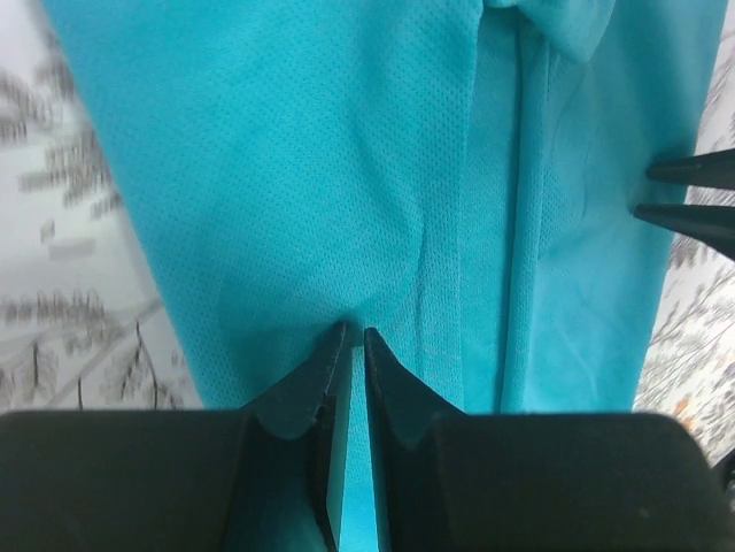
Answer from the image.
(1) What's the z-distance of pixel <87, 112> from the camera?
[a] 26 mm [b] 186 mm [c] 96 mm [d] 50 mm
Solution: [c] 96 mm
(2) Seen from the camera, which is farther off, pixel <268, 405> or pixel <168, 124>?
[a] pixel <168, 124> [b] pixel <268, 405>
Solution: [a] pixel <168, 124>
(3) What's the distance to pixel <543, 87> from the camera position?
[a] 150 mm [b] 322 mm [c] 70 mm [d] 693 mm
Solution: [a] 150 mm
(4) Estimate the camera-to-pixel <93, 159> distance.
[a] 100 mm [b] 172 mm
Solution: [a] 100 mm
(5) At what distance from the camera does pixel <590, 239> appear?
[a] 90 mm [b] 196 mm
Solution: [b] 196 mm
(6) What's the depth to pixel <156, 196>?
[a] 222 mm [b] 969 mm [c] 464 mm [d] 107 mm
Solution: [d] 107 mm
